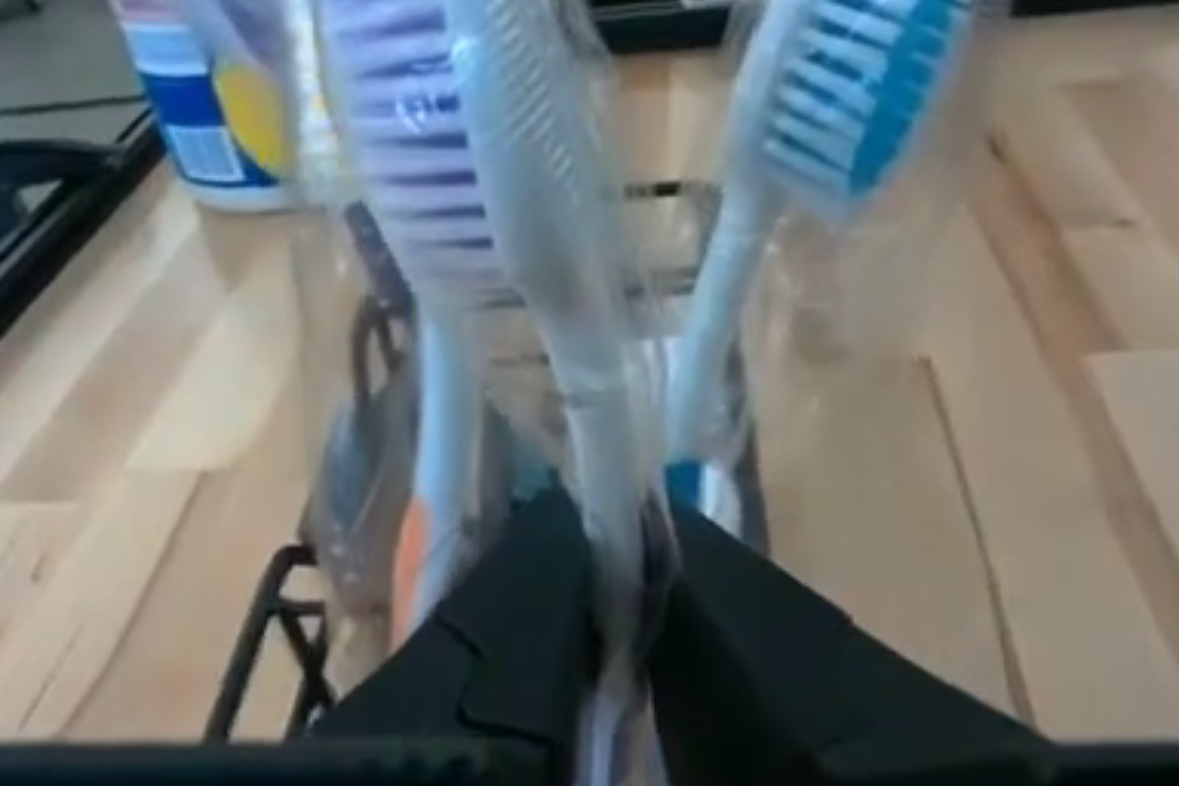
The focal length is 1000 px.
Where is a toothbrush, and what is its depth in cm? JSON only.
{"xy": [465, 118], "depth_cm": 9.1}
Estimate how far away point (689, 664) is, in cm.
8.2
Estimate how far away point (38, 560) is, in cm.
29.2
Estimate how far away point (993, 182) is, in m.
0.372
